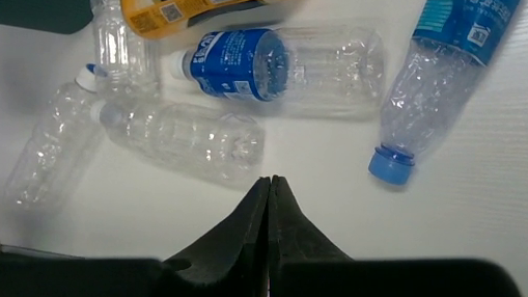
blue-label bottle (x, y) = x=463, y=16
